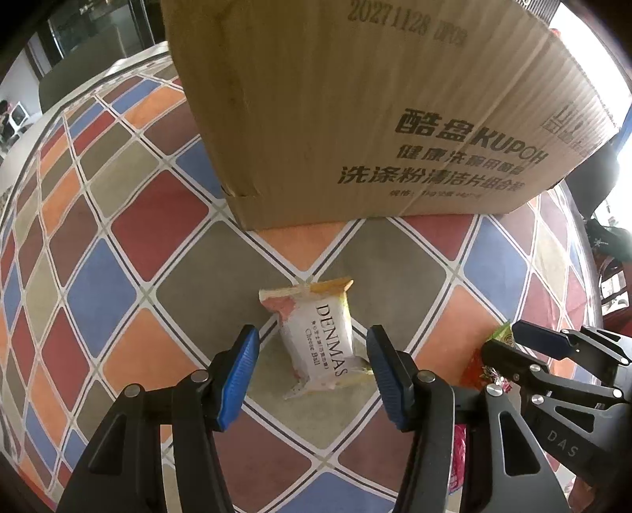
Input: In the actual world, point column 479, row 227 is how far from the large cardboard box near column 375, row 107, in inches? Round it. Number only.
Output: 6
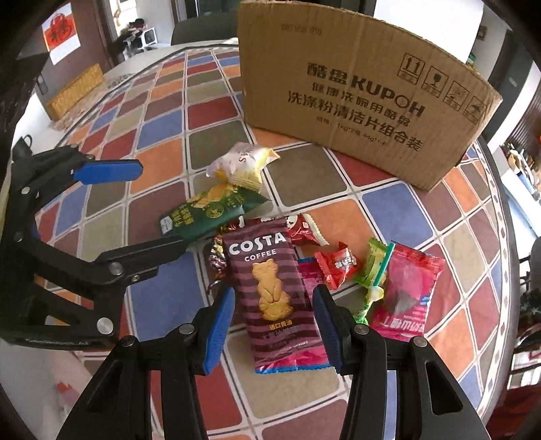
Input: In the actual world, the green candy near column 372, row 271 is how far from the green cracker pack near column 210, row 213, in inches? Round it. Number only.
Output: 5
